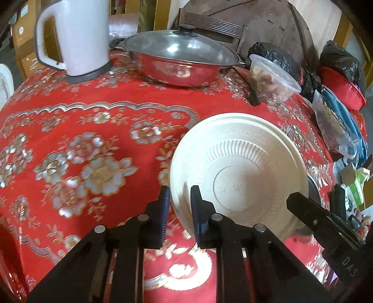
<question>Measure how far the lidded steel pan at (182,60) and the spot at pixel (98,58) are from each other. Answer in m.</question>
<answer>It comes to 0.221 m.</answer>
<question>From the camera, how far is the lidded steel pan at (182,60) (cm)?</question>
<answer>That's 19.6 cm.</answer>
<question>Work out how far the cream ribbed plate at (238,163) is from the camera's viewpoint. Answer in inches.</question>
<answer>Somewhere near 6.4 in.</answer>
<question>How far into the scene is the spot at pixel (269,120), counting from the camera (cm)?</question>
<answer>It's roughly 28.3 cm from the lens.</answer>
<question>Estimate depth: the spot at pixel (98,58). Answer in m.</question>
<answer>It's 0.252 m away.</answer>
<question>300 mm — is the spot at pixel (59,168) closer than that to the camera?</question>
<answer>yes</answer>
